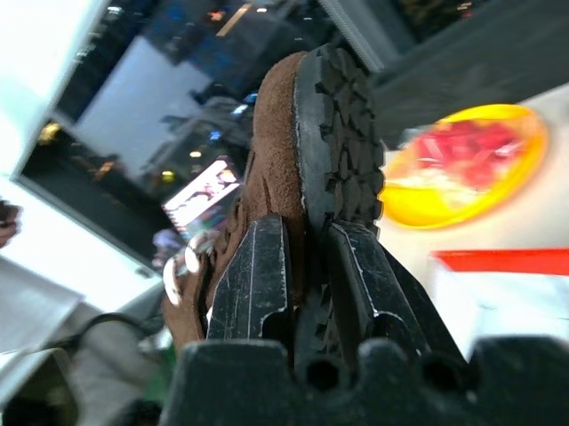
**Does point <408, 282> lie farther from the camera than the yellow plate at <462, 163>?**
No.

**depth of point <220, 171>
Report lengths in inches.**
35.5

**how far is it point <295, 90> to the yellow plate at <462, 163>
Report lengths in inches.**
13.5

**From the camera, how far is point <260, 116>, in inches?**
5.0

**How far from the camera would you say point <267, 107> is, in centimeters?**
12.6

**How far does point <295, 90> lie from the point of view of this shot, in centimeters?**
12.2

